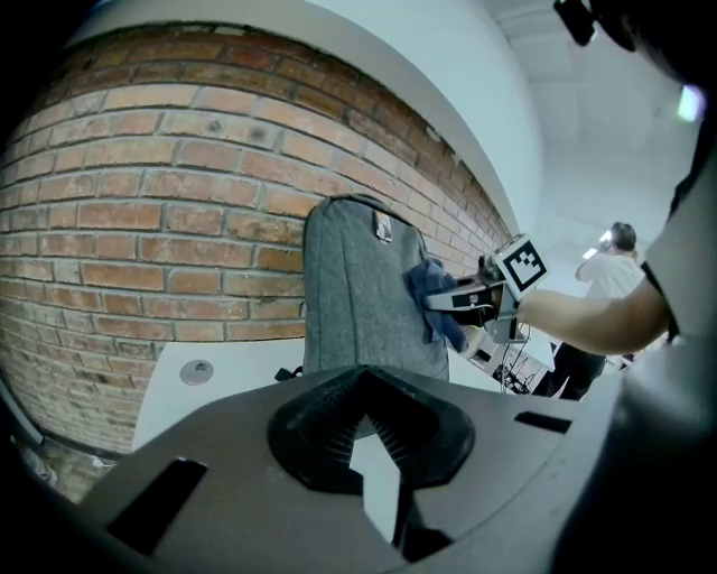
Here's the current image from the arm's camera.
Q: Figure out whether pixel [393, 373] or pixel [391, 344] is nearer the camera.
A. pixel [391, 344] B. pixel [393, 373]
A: B
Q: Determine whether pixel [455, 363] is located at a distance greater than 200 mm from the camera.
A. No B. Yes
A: B
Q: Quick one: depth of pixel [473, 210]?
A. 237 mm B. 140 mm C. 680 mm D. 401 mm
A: C
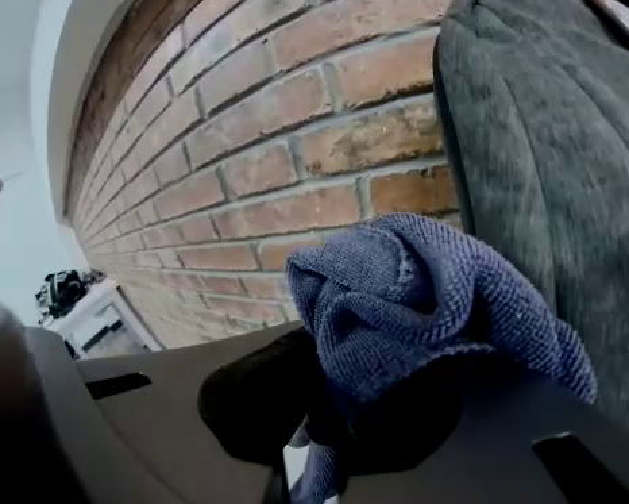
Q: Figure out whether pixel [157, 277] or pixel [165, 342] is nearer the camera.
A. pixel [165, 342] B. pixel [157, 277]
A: B
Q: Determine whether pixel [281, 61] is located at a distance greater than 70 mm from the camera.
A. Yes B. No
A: A
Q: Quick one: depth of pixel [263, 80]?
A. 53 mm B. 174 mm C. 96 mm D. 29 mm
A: B
